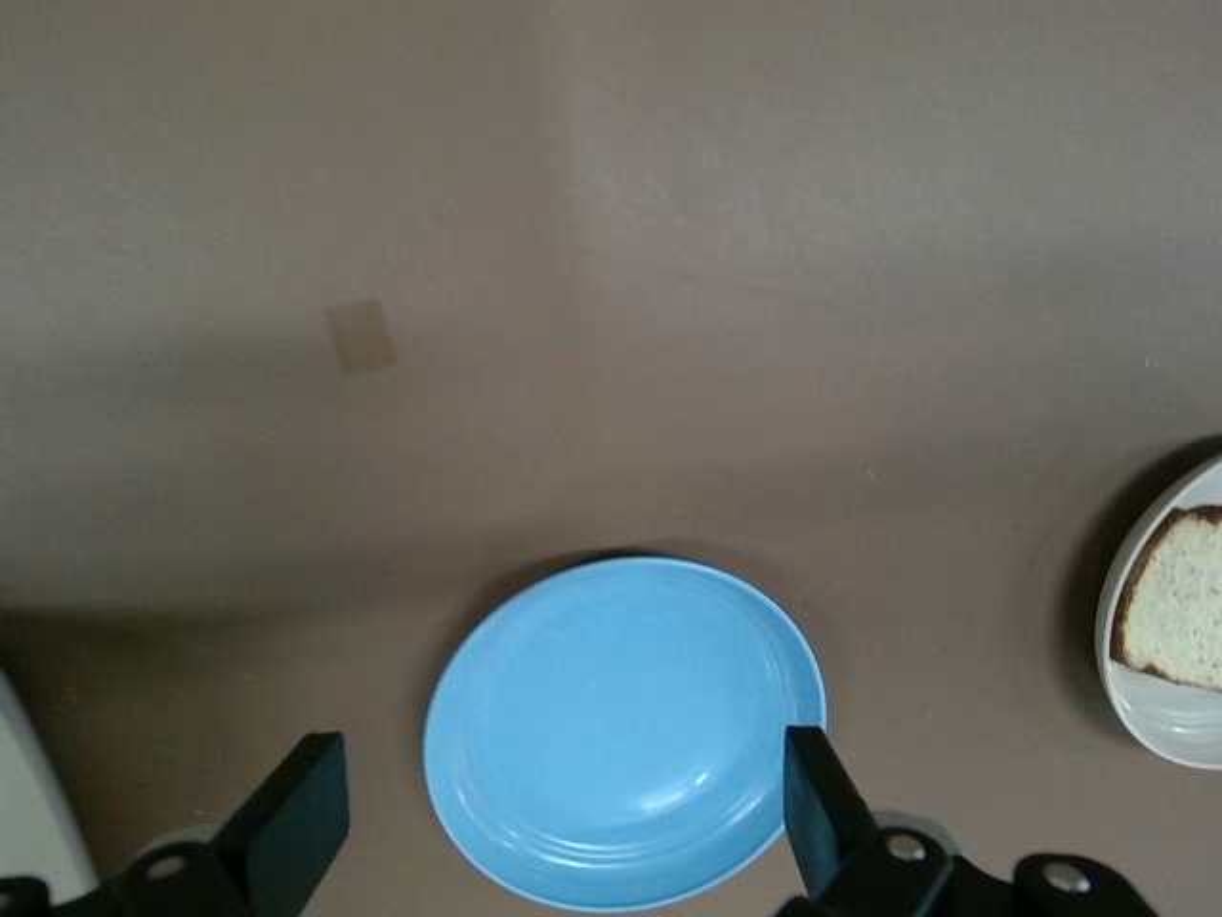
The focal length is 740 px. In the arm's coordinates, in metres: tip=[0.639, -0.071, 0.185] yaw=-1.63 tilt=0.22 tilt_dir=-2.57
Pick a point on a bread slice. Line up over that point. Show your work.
Bread slice: pixel (1169, 612)
Where the gripper would land: (542, 496)
Gap right in the image ≈ 0.331 m
Gap up in the image ≈ -0.082 m
Image right, in the arm's axes = (cos(yaw), sin(yaw)) = (cos(-1.63), sin(-1.63)) = (-0.059, -0.998)
Image up, in the arm's axes = (-sin(yaw), cos(yaw)) = (0.998, -0.059)
Move = gap right × image right + gap up × image up = 0.331 × (-0.059, -0.998) + (-0.082) × (0.998, -0.059) = (-0.101, -0.326) m
New position = tip + move = (0.639, -0.071) + (-0.101, -0.326) = (0.538, -0.397) m
Distance to move = √((-0.101)² + (-0.326)²) = 0.341 m
Already lined up (within 0.02 m)? 0.341 ≥ 0.02, so no
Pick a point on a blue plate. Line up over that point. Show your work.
Blue plate: pixel (608, 717)
Where the gripper would land: (542, 496)
Gap right in the image ≈ 0.027 m
Gap up in the image ≈ -0.117 m
Image right, in the arm's axes = (cos(yaw), sin(yaw)) = (cos(-1.63), sin(-1.63)) = (-0.059, -0.998)
Image up, in the arm's axes = (-sin(yaw), cos(yaw)) = (0.998, -0.059)
Move = gap right × image right + gap up × image up = 0.027 × (-0.059, -0.998) + (-0.117) × (0.998, -0.059) = (-0.118, -0.020) m
New position = tip + move = (0.639, -0.071) + (-0.118, -0.020) = (0.521, -0.091) m
Distance to move = √((-0.118)² + (-0.020)²) = 0.120 m
Already lined up (within 0.02 m)? 0.120 ≥ 0.02, so no
